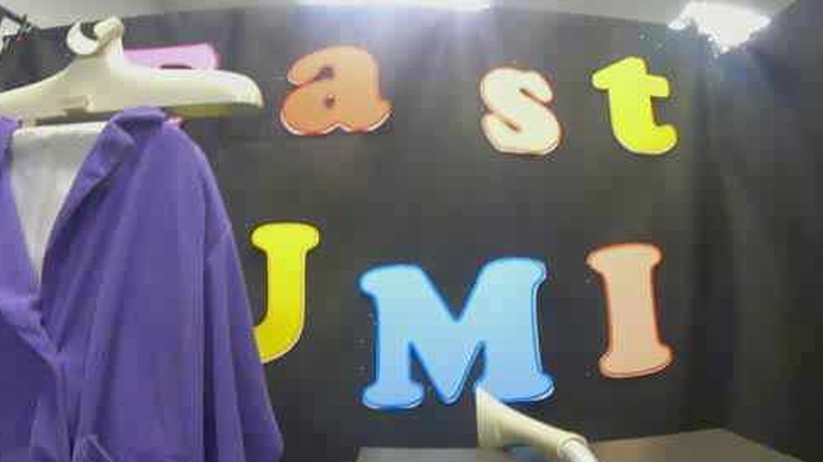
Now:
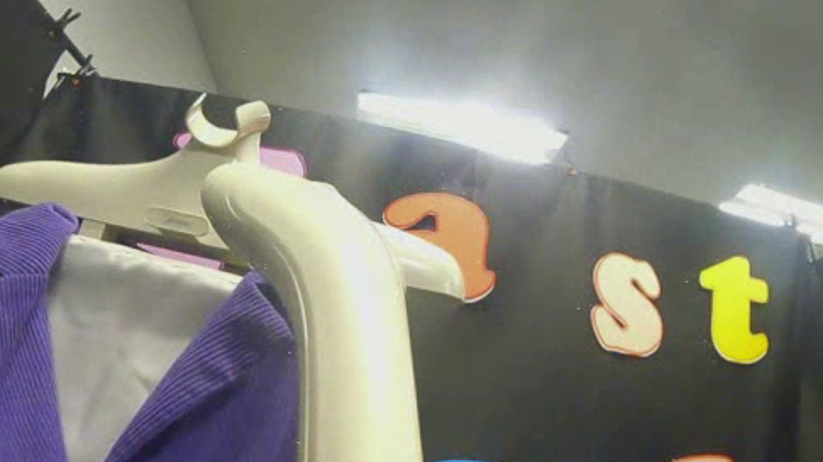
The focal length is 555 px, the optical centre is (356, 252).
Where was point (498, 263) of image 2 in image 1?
[391, 93]
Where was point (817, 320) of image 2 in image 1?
[727, 109]
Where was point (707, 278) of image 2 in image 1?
[600, 79]
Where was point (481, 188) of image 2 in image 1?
[369, 36]
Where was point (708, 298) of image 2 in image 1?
[604, 97]
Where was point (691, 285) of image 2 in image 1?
[585, 87]
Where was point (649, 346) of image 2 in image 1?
[547, 144]
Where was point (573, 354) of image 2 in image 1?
[475, 161]
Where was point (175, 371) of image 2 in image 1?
[75, 182]
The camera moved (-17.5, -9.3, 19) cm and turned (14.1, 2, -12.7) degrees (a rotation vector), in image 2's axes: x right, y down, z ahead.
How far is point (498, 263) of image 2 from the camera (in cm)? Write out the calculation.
Same point in image 1: (391, 93)
Lens distortion: too large to triangulate
Depth by eye ≈ 99.7 cm
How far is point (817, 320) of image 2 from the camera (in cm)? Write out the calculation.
Same point in image 1: (727, 109)
Lens distortion: too large to triangulate
Depth by eye ≈ 92.5 cm
